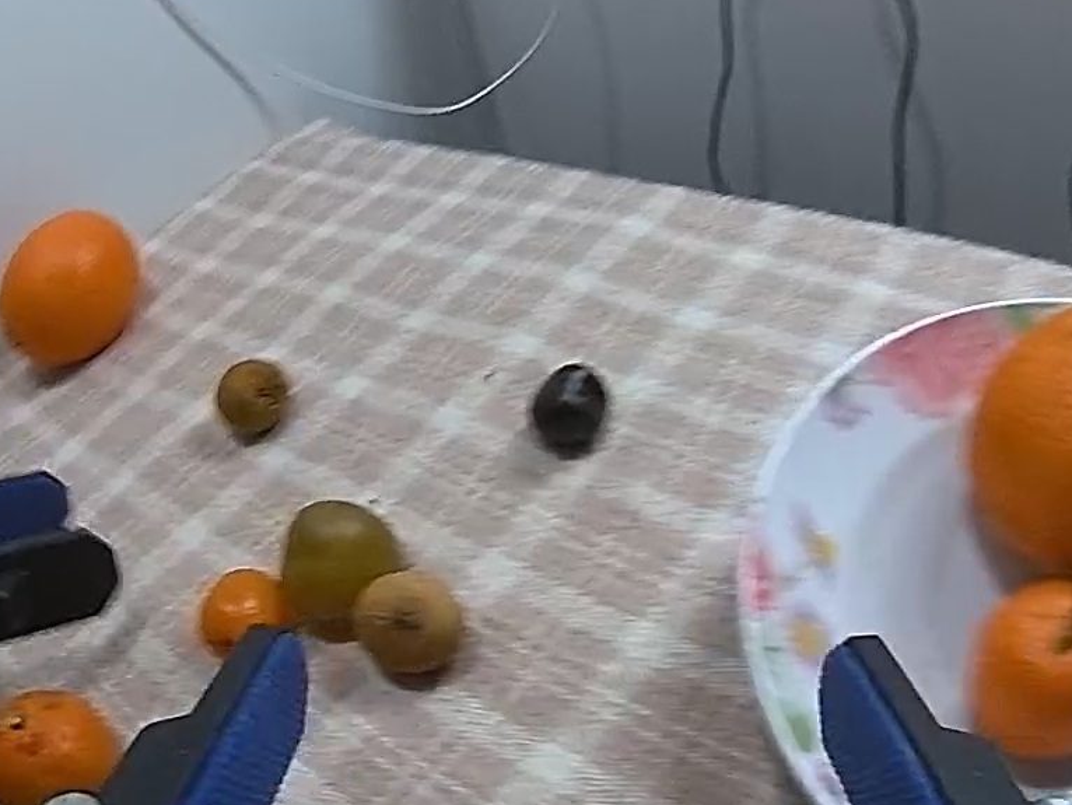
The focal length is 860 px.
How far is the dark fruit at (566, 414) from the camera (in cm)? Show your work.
True span ~ 2.6 cm
Endpoints: (550, 448), (590, 368)
Span in pixels = sqrt((590 - 550)**2 + (448 - 368)**2) = 89 px
Distance = focal length * true span / span in pixels = 860 * 2.6 / 89 = 25.1 cm
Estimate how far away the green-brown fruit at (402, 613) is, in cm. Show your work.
True span ~ 2.6 cm
Endpoints: (375, 581), (445, 664)
Span in pixels = sqrt((445 - 375)**2 + (664 - 581)**2) = 109 px
Distance = focal length * true span / span in pixels = 860 * 2.6 / 109 = 20.5 cm
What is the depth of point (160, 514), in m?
0.270
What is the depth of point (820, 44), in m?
0.449
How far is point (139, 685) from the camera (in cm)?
21.8
